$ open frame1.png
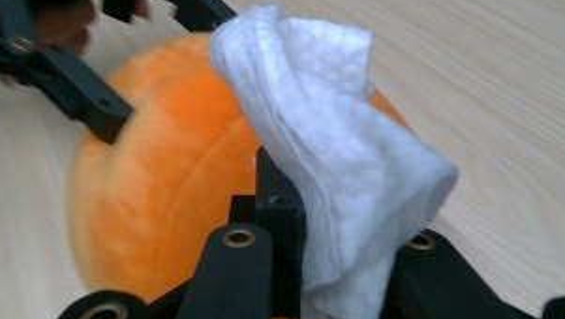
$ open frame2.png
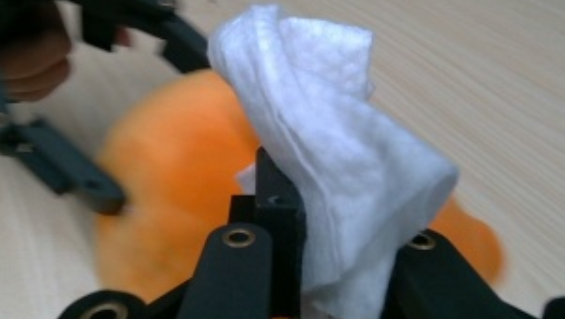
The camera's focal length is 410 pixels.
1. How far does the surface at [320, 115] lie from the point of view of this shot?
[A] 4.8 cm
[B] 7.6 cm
[B]
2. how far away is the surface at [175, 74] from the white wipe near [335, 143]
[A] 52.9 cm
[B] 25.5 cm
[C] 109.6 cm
[B]
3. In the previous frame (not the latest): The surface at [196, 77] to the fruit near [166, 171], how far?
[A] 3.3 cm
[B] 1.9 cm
[A]
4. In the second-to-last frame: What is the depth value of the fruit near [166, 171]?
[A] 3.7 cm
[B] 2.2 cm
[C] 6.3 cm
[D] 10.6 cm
[D]
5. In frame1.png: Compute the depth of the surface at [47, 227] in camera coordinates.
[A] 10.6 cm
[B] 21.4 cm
[B]
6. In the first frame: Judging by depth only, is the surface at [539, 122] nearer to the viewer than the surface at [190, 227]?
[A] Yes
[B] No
[B]
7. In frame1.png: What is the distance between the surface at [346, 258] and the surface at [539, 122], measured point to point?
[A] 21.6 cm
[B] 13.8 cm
[A]
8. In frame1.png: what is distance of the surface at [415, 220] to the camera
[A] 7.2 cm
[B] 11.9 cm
[A]
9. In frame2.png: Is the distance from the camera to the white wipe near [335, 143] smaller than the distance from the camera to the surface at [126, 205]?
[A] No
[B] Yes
[B]
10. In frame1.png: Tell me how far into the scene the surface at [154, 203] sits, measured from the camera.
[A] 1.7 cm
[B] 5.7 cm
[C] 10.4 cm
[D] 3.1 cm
[C]
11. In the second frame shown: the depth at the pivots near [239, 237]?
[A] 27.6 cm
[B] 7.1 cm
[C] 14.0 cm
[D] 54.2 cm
[B]
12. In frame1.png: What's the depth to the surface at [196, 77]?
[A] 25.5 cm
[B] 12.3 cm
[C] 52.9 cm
[B]
